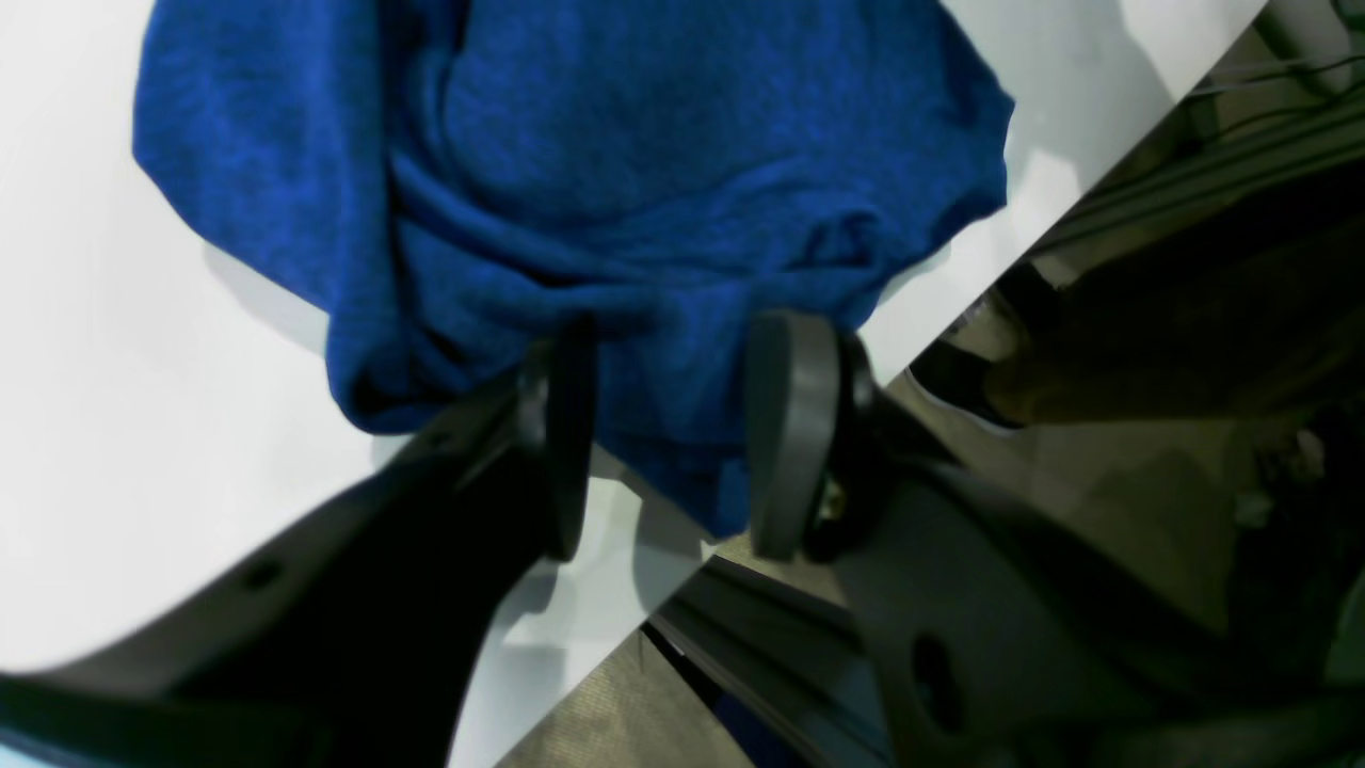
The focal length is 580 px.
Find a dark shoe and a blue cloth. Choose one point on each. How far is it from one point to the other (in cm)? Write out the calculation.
Dark shoe: at (945, 369), depth ≈ 114.6 cm
Blue cloth: at (499, 166), depth ≈ 14.3 cm
Offset in the image plane ≈ 54.6 cm
Depth offset = 114.6 - 14.3 = 100.3 cm
Straight-line distance = √(offset in the image plane² + depth offset²) = √(54.6² + 100.3²) = 114.2 cm
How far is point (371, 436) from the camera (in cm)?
14.7
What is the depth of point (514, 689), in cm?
15.8
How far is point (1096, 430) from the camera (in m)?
1.363
